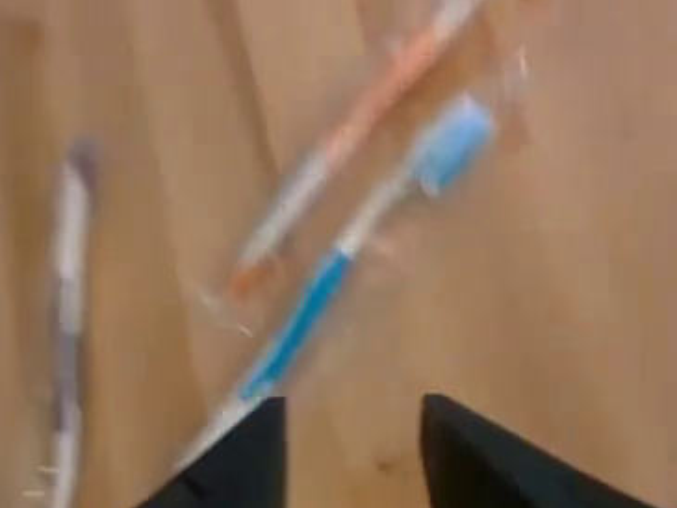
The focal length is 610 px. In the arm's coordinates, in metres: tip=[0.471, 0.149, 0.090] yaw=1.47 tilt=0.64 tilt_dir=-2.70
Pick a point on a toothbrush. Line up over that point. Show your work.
Toothbrush: at (453, 141)
Going straight down, the gripper lands at: (441, 429)
Error right in the picture ≈ 0.008 m
Error up in the picture ≈ 0.092 m
Picture right, in the arm's axes = (cos(yaw), sin(yaw)) = (cos(1.47), sin(1.47)) = (0.101, 0.995)
Picture up, in the arm's axes = (-sin(yaw), cos(yaw)) = (-0.995, 0.101)
Move = error right * picture right + error up * picture up = 0.008 * (0.101, 0.995) + 0.092 * (-0.995, 0.101) = (-0.091, 0.017) m
Goal = tip + move = (0.471, 0.149) + (-0.091, 0.017) = (0.380, 0.166) m
Distance to move = sqrt((-0.091)^2 + 0.017^2) = 0.093 m
Lined up before moving (within 0.02 m)? 0.093 >= 0.02, so no
